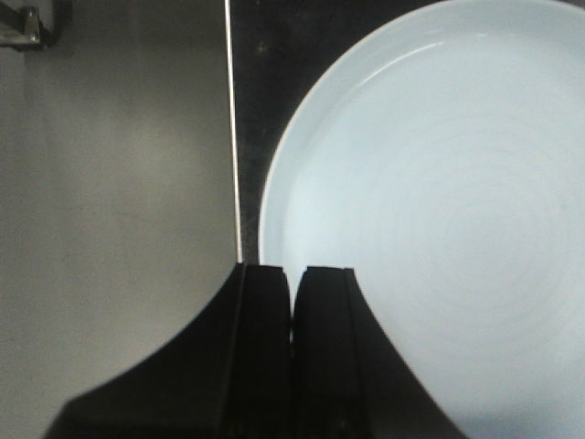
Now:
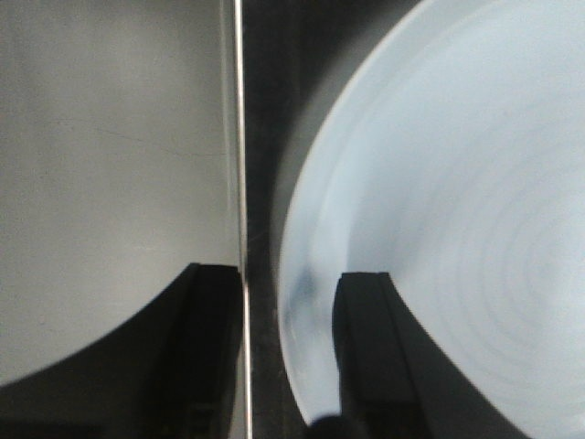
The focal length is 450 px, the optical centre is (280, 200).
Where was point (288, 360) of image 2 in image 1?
hidden
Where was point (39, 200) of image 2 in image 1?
[57, 281]
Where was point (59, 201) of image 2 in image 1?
[76, 281]
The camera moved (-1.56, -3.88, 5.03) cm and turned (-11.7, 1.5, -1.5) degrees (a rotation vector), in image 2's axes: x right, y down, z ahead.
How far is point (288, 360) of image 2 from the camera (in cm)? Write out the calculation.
In image 1: hidden, so can't triangulate
Depth by eye ≈ 12.5 cm
